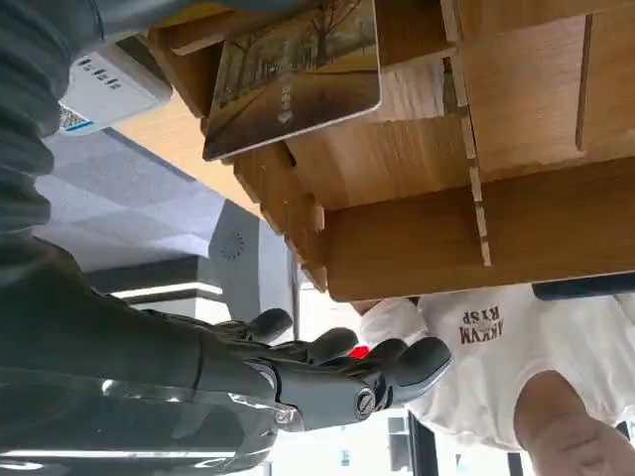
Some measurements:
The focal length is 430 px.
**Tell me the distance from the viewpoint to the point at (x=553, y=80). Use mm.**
175

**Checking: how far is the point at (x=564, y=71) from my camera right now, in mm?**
171

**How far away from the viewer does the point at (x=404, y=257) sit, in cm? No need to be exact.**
25

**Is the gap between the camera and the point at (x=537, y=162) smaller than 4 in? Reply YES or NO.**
NO

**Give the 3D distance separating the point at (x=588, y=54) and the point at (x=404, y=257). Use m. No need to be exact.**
0.13

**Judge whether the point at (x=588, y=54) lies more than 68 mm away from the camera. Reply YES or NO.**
YES

